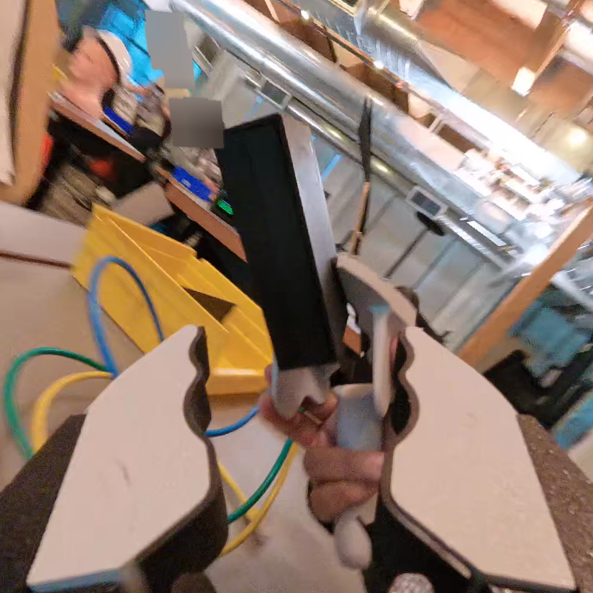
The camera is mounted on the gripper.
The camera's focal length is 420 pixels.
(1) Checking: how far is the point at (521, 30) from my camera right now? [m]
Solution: 3.987 metres
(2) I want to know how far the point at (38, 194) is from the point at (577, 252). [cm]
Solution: 417.1 centimetres
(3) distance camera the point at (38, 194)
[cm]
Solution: 240.3 centimetres
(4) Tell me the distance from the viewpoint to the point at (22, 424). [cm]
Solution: 30.4 centimetres
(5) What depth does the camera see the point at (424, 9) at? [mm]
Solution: 4362 millimetres
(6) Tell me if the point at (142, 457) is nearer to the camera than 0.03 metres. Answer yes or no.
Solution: No
